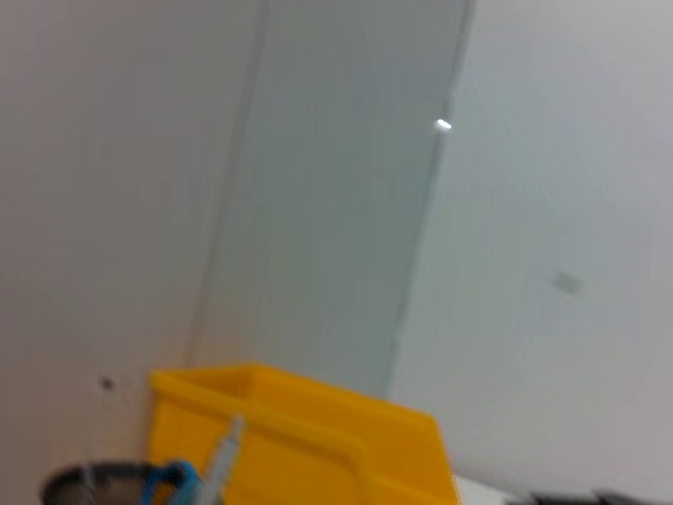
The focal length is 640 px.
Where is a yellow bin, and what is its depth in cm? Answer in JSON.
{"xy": [323, 444], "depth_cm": 41.5}
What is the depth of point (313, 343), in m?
0.694
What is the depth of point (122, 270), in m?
0.453
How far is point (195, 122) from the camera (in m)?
0.485
